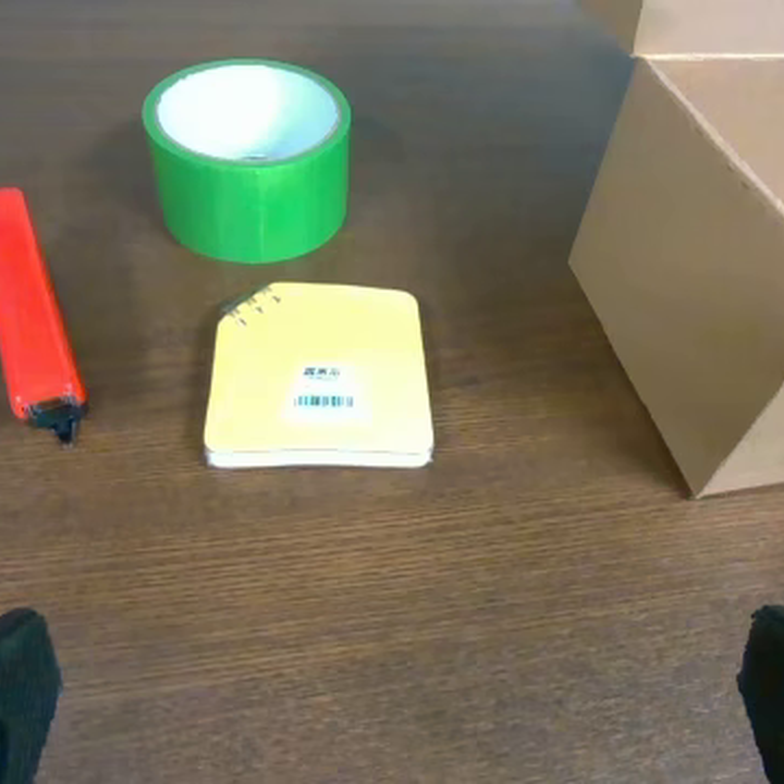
lateral move to align with the orange pen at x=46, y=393 ... 12 centimeters to the left
gripper line to the green tape roll, vertical (wrist cam) ... 4 centimeters up
the yellow spiral notepad horizontal side vs hand ... left
the green tape roll lateral side vs the fingertips ... left
